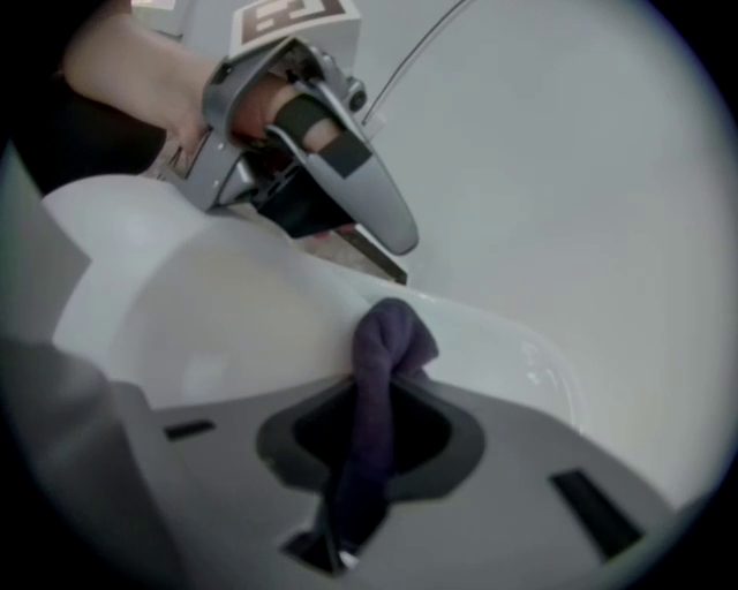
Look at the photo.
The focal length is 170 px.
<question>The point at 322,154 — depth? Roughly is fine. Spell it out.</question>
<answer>Seven centimetres.</answer>
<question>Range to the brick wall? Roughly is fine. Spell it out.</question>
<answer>Can't see any brick wall.</answer>
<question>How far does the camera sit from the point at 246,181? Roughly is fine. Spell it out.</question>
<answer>Eight centimetres.</answer>
